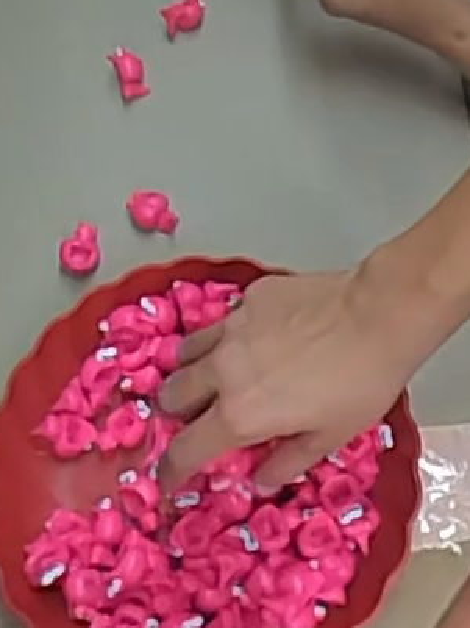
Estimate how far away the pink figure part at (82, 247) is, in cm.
66.0
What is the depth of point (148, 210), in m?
0.657
